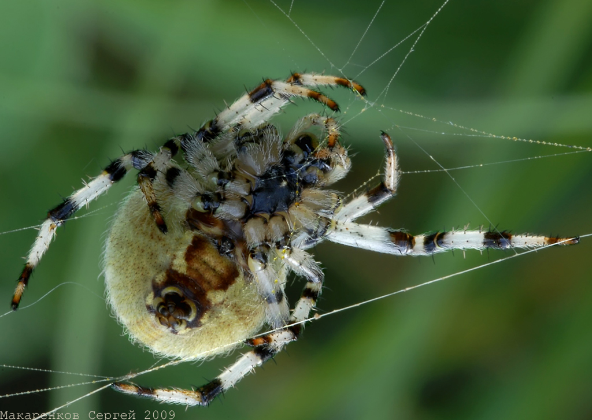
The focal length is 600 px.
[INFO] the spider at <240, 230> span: 3 cm
